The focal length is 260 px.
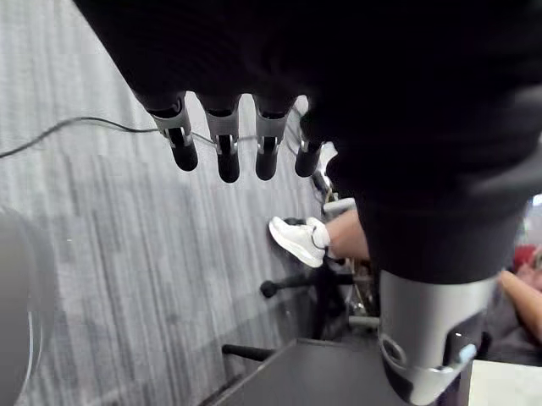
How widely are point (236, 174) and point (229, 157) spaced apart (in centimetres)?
2.2

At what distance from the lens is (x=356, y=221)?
3.125ft

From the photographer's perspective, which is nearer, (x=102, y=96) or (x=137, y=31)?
(x=137, y=31)

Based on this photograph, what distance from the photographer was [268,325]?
924 mm

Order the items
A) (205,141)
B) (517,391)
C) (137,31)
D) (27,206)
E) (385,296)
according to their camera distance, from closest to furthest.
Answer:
1. (137,31)
2. (385,296)
3. (517,391)
4. (27,206)
5. (205,141)

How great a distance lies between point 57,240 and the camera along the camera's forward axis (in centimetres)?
51.9

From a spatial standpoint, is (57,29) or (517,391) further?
(57,29)

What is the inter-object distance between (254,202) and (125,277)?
472 mm

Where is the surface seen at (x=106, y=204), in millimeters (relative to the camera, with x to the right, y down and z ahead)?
(-397, -16, 591)

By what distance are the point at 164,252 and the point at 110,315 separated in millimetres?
180

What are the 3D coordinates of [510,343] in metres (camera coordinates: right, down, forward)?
(0.641, 0.366, 0.699)

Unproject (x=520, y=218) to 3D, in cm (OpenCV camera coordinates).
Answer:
(6.0, 0.2, 6.3)

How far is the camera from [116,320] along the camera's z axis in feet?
1.896

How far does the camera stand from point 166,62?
0.234 ft

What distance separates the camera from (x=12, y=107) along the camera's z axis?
48.2 centimetres

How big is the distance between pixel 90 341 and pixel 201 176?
48.4 centimetres

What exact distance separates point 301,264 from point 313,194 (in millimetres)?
346

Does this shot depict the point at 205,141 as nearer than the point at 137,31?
No

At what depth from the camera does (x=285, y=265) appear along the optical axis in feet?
3.368

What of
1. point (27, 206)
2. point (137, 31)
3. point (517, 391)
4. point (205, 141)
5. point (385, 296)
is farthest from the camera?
point (205, 141)

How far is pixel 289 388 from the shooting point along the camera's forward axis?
1.505ft

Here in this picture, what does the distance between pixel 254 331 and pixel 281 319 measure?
13.8 cm

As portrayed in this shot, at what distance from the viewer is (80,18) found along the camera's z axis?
1.920 feet
